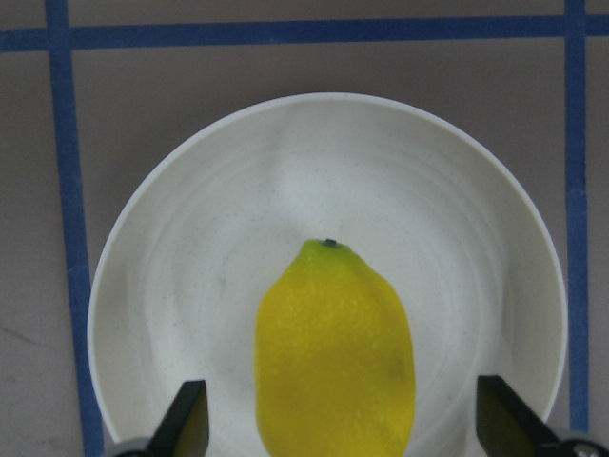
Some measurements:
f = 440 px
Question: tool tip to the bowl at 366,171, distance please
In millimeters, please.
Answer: 92

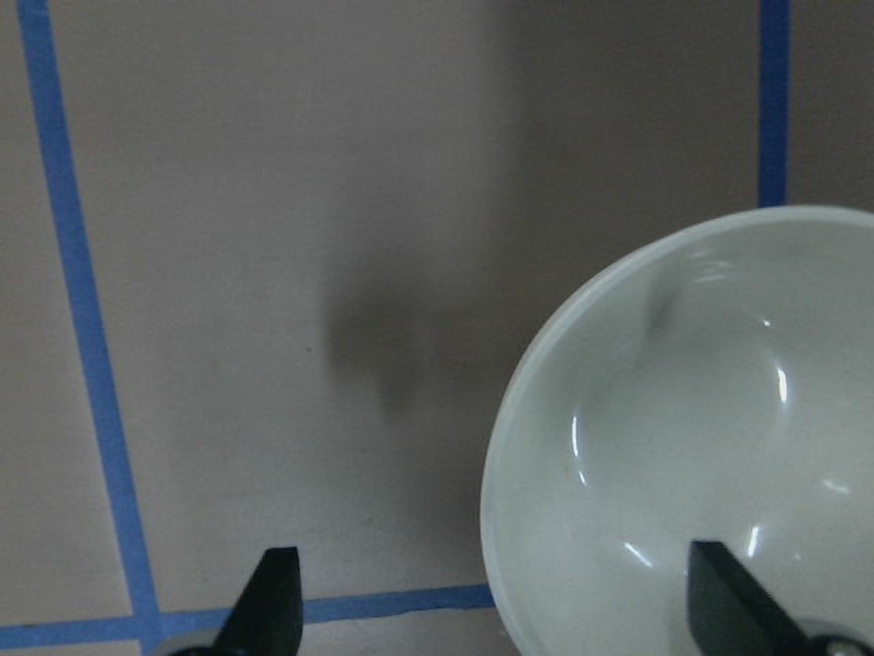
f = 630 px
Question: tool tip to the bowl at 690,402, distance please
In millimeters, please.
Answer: 106

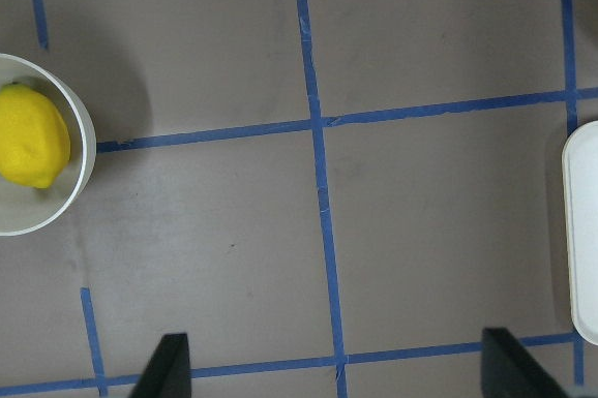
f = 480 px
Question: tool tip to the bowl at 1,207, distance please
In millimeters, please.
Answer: 392

